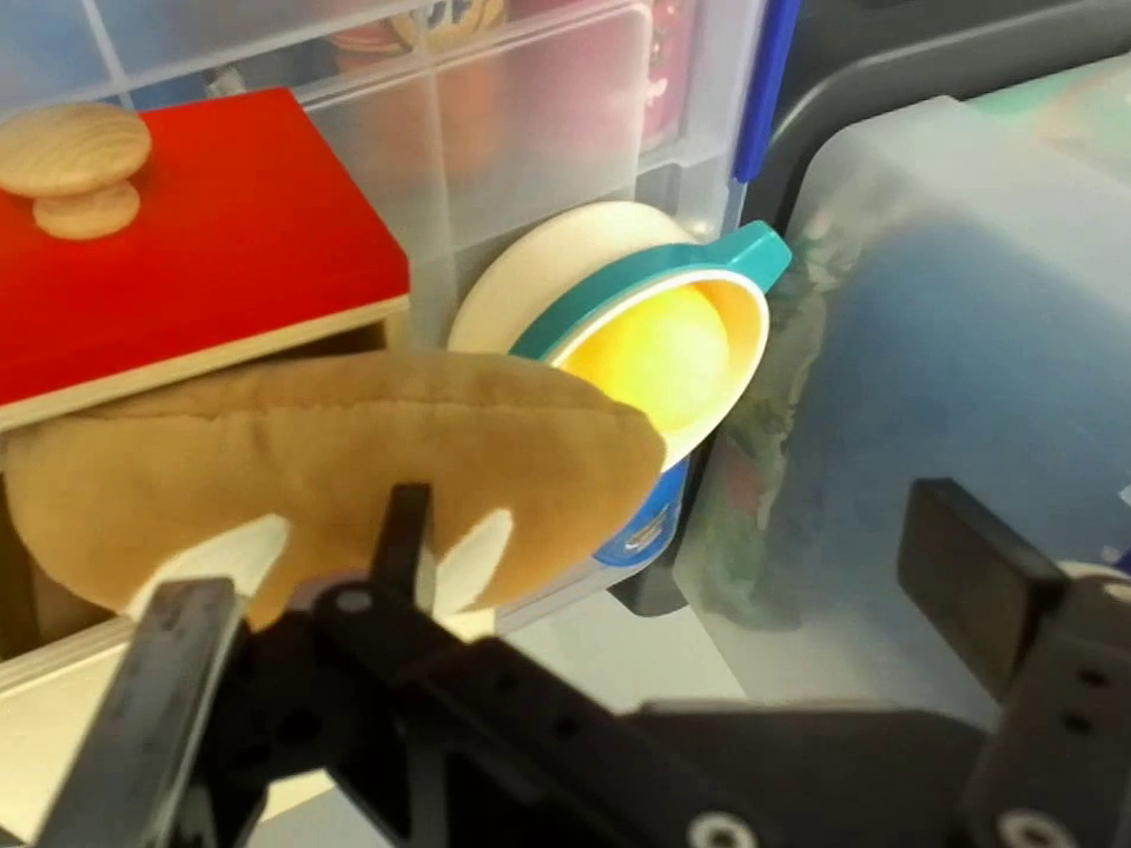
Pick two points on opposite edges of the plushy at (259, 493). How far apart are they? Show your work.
True size ≈ 12.9 cm
Opposite edges: (10, 514), (662, 461)
Size in pixels = √((662 − 10)² + (514 − 461)²) = 654 px
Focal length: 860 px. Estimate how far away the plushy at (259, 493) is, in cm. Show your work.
Distance = focal length × true size ÷ size in pixels = 860 × 12.9 ÷ 654 = 17.0 cm
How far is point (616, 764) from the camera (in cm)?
7.8
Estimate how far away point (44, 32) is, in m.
0.21
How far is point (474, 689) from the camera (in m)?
0.09
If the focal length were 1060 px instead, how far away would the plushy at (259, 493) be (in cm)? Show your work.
Distance = focal length × true size ÷ size in pixels = 1060 × 12.9 ÷ 654 = 20.9 cm
